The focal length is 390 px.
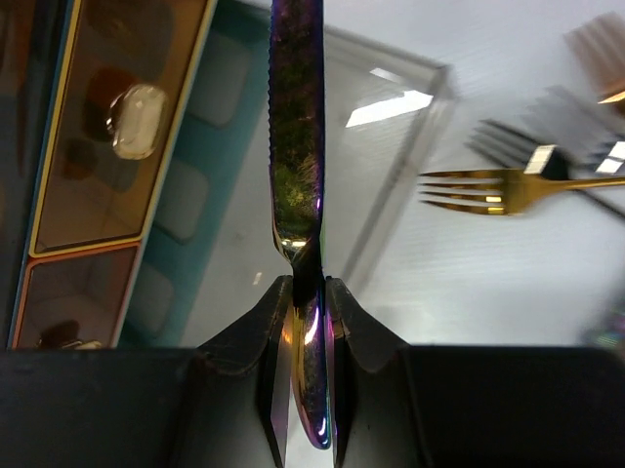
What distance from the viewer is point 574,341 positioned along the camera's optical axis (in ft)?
0.740

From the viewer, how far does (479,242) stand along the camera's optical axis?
24.3 cm

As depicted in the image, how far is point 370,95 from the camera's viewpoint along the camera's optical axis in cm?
26.2

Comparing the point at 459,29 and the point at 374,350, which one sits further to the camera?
the point at 459,29

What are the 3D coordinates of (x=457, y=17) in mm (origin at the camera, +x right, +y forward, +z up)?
(91, 233, 132)

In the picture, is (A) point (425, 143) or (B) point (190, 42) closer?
(B) point (190, 42)

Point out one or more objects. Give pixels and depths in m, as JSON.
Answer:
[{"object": "purple iridescent utensil", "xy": [295, 146], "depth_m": 0.121}]

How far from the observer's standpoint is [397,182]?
0.857 ft

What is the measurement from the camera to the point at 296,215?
0.125 m

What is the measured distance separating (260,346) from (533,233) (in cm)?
20.9

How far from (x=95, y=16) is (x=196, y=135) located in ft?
0.538

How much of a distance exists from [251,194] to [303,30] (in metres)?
0.207

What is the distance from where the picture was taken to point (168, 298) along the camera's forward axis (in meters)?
0.368

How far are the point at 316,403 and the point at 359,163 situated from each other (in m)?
0.180

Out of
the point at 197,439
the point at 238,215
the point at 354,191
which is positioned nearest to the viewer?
the point at 197,439

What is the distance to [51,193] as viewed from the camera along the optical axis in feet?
0.608

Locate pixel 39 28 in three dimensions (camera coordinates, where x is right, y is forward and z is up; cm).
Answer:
(-10.5, 14.9, 8.0)

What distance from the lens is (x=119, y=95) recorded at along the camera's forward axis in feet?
0.623
